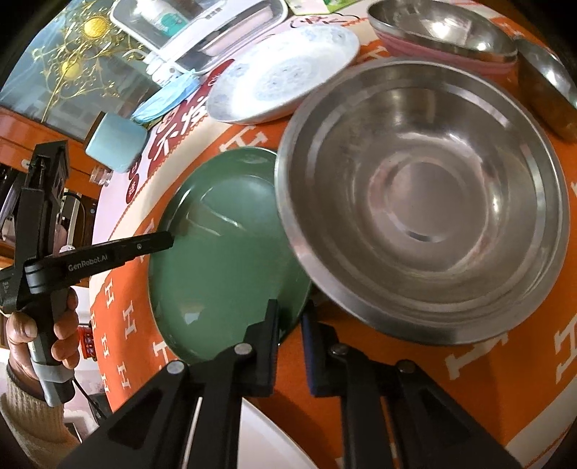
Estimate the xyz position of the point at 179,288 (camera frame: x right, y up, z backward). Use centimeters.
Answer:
(-10.0, -3.7, -18.1)

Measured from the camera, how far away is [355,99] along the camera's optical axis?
103 millimetres

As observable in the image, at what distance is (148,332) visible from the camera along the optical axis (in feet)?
0.691

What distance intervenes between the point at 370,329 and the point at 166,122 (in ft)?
1.543

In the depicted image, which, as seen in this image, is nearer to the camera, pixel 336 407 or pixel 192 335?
pixel 336 407

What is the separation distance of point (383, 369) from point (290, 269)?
0.083m

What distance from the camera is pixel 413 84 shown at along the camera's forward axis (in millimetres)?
89

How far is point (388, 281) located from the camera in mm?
91

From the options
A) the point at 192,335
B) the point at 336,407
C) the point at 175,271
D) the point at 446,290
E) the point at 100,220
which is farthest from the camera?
the point at 100,220

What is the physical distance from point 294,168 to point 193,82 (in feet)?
1.217

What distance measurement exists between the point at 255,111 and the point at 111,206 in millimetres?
429

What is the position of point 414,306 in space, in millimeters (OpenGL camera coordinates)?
(49, -23, -75)

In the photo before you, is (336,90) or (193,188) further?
(193,188)

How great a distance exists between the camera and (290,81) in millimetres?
181

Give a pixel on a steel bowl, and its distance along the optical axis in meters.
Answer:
(422, 201), 0.113 meters

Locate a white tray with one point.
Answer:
(202, 28)

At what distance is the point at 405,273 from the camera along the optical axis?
10.3cm

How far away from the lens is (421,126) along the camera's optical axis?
10.6 cm

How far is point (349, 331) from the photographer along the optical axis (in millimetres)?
119

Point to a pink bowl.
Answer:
[428,55]
